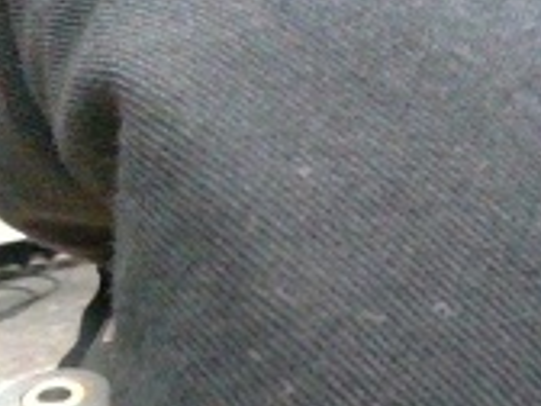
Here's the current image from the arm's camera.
What's the spatial distance between the dark knit cloth seen at (375, 211) and the surface at (24, 278)? Answer in a sentence.

The estimated distance from the surface at (24, 278) to the dark knit cloth seen at (375, 211) is 246.6 centimetres.

how far away is the surface at (452, 249) from the camera in this shot
Answer in a sentence.

The z-distance from the camera to the surface at (452, 249) is 5.7 centimetres.

What is the depth value of the dark knit cloth seen at (375, 211)? Answer in a sentence.

Measured from the camera, the dark knit cloth seen at (375, 211) is 5.8 centimetres away.

Where along the depth axis is the surface at (49, 320), counting from the camera? Answer in a sentence.

The distance between the lens and the surface at (49, 320) is 210.2 centimetres.

